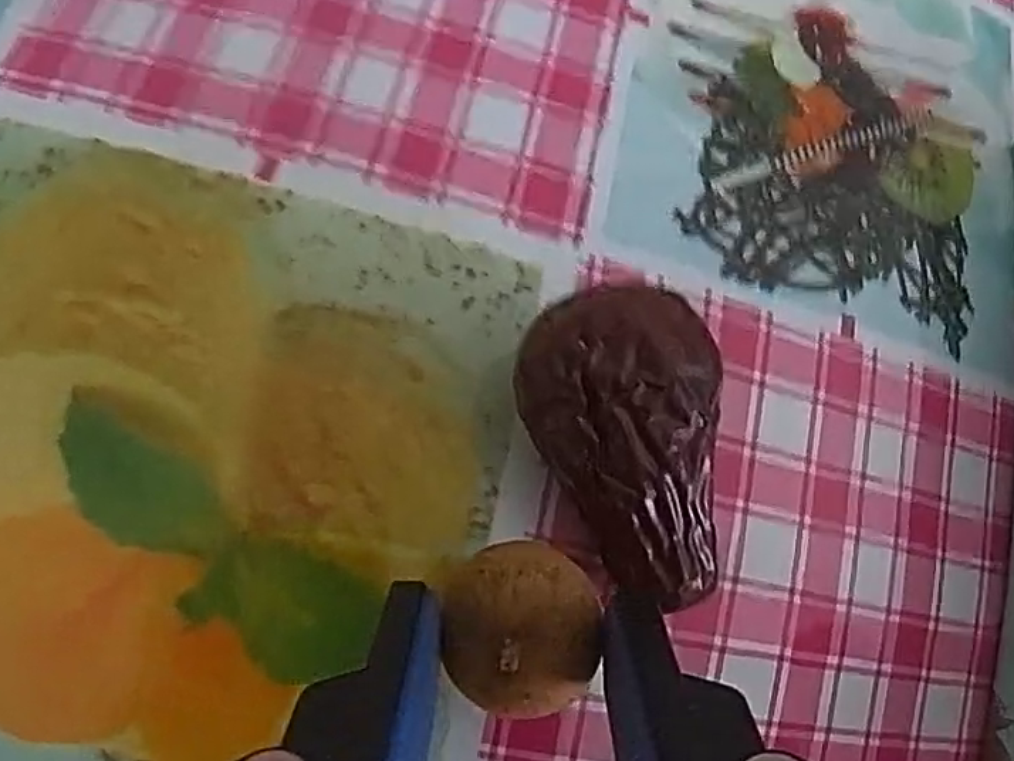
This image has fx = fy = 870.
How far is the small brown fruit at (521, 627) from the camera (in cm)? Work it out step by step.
Real span ≈ 2.7 cm
Endpoints: (516, 540), (527, 719)
Span in the image = √((527 − 516)² + (719 − 540)²) = 179 px
Depth = focal length × real span ÷ span in the image = 870 × 2.7 ÷ 179 = 13.1 cm
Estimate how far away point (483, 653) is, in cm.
12.0
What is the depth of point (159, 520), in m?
0.13
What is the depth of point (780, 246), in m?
0.17
